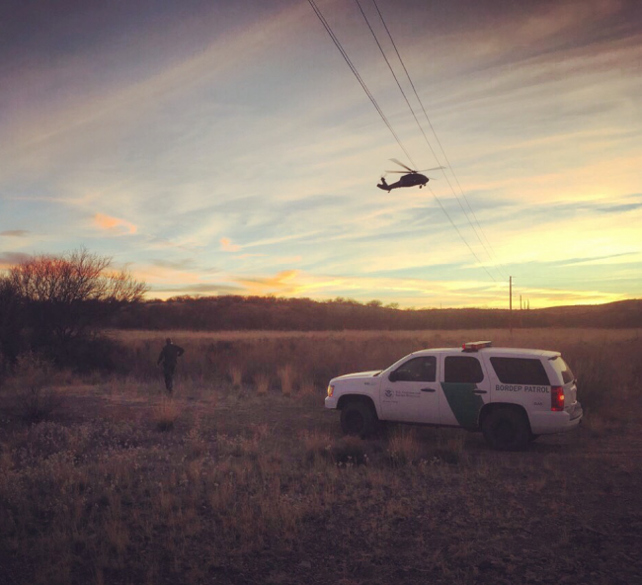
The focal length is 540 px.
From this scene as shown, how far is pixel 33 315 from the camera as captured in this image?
26.6 meters

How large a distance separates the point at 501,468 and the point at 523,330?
44.9 meters

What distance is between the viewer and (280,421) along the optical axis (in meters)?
13.5

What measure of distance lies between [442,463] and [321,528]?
3412 mm

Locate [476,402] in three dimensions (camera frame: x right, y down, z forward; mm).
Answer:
(2861, 2026, 9875)

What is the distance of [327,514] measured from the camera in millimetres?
6562

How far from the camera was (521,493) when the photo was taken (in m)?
7.24

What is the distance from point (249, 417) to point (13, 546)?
28.1 feet

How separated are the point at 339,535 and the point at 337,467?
2.63 m

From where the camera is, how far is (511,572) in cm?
498

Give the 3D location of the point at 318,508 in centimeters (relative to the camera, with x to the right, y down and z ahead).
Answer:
(-3, 267, 665)

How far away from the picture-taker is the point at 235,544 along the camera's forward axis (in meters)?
5.67

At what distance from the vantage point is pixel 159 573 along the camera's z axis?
5059 mm

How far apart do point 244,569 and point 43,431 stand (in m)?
8.08

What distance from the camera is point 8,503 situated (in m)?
6.85

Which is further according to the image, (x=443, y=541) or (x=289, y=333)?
(x=289, y=333)

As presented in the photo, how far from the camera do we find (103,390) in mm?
19328

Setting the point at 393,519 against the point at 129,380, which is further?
the point at 129,380

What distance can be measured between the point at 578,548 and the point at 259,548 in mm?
3264

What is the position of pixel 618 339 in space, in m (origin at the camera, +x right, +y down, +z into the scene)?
(18.25, 2.88, 32.91)

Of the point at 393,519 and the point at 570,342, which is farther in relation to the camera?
the point at 570,342

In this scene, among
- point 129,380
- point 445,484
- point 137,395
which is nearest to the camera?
point 445,484

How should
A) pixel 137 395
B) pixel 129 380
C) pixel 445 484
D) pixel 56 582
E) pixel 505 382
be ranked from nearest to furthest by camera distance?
pixel 56 582 < pixel 445 484 < pixel 505 382 < pixel 137 395 < pixel 129 380
